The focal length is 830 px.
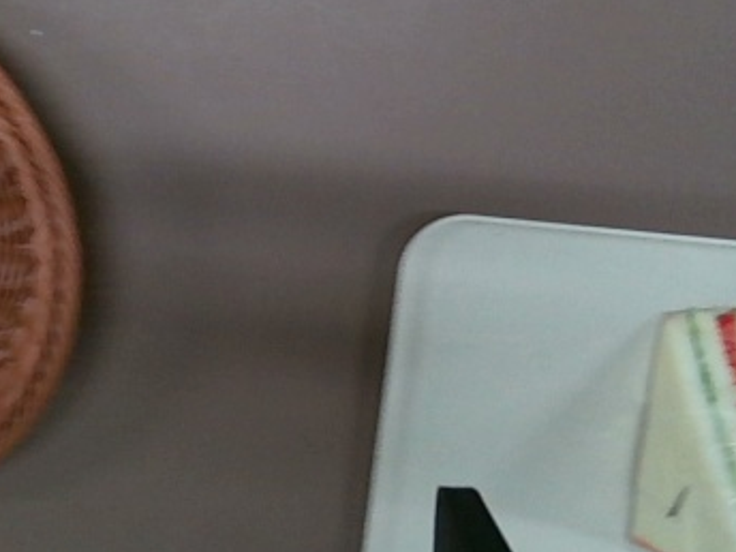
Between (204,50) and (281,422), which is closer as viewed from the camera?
(204,50)

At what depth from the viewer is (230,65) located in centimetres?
43.0

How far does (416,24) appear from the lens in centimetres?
43.3

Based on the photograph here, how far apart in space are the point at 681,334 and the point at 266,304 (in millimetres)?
228

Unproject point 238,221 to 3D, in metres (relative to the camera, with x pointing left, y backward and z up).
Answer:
(0.072, -0.453, 0.030)

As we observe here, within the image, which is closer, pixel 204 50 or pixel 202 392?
pixel 204 50

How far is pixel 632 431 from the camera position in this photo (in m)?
0.50

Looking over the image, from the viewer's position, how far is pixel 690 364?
0.47 metres

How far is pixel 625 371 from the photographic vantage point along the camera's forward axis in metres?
0.49

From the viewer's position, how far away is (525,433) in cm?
49.8

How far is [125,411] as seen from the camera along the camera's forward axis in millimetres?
478

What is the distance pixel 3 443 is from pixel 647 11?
40.1 centimetres

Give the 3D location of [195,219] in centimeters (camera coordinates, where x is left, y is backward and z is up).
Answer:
(9.5, -45.0, 3.1)

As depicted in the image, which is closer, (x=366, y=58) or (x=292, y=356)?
(x=366, y=58)

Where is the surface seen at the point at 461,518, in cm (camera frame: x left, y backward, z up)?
(-1.4, -13.5, -3.8)

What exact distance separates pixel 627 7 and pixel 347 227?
0.18 m

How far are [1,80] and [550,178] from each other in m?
0.29

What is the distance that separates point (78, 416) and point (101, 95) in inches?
7.43

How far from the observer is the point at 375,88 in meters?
0.44

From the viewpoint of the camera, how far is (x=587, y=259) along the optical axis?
0.47 meters

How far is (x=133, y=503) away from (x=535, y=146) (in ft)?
1.02
